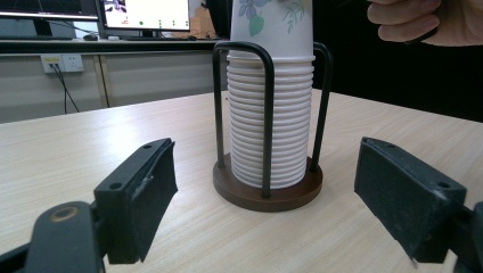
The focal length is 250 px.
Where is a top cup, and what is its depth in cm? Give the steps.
Position in the image: (270, 22)
Opposite edges: (231, 29), (311, 29)
Size in pixels = 311 - 231 = 80 px
Real size ~ 5.9 cm
Distance = focal length * real size / size in pixels = 250 * 5.9 / 80 = 18.4 cm
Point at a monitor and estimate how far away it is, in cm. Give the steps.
Position in the image: (149, 16)
Opposite edges: (101, 18), (188, 18)
Size in pixels = 188 - 101 = 87 px
Real size ~ 56.1 cm
Distance = focal length * real size / size in pixels = 250 * 56.1 / 87 = 161.2 cm
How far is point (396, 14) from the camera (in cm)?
19.2
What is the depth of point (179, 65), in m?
1.63
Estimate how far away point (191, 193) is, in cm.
22.4
